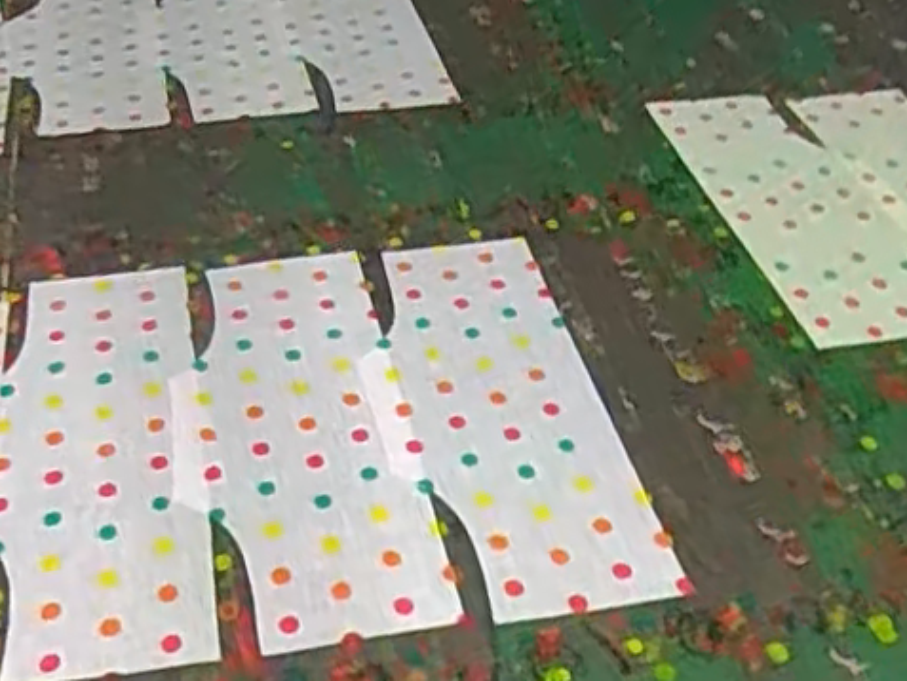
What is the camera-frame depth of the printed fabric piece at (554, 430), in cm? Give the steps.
Edges: (424, 247), (594, 612)
Real size across the view ≈ 23.5 cm
Size in the image = √((594 - 424)² + (612 - 247)²) = 403 px
Focal length ≈ 1110 px
Depth = focal length × real size / size in the image = 1110 × 23.5 / 403 = 64.7 cm
